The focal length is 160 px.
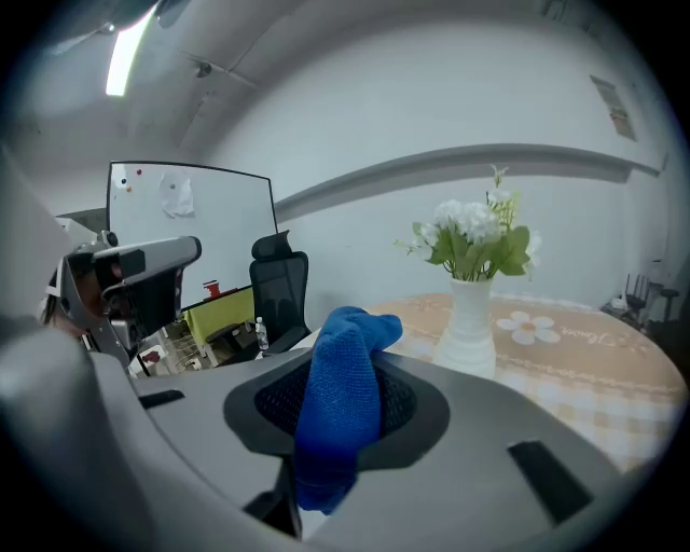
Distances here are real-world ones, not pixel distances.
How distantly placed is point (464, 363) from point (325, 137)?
4.725ft

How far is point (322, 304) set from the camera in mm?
1560

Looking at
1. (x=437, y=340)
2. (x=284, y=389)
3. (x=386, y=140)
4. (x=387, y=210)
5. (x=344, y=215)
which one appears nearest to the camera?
(x=284, y=389)

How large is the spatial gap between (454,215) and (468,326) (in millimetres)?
146

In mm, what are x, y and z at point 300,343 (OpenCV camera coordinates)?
(-129, 222, 461)

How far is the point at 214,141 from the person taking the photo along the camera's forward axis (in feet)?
5.50

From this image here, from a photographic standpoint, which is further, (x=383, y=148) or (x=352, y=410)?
(x=383, y=148)

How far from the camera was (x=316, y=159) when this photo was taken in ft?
3.58

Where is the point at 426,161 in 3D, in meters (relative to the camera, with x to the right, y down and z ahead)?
(0.548, -0.718, 0.877)

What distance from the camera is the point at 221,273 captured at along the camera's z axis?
0.93m

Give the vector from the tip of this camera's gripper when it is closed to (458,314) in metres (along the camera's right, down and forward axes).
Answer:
(0.168, 0.008, 0.087)

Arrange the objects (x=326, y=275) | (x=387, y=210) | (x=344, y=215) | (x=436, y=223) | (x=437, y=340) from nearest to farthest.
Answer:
1. (x=436, y=223)
2. (x=437, y=340)
3. (x=387, y=210)
4. (x=344, y=215)
5. (x=326, y=275)

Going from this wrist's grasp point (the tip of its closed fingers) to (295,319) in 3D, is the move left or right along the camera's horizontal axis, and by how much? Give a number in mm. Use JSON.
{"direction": "left", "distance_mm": 275}

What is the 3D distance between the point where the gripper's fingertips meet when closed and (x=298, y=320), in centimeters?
89.5

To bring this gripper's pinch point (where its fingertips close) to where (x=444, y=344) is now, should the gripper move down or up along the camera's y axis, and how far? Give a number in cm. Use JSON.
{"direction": "down", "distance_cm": 5.7}

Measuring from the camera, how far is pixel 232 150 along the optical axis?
1.51 meters

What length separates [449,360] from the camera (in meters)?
0.19

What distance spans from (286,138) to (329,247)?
42.11 inches

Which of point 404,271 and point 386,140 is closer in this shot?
point 386,140

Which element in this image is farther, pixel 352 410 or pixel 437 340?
pixel 437 340

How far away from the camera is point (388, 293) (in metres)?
1.24

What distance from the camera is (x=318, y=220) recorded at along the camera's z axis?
138.0cm

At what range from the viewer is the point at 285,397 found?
0.233ft

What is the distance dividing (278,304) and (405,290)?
910mm

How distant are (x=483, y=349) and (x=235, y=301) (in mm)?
1879

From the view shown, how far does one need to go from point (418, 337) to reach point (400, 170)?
3.531 ft

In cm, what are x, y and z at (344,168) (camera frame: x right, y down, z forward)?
(1.2, -70.5, 101.5)
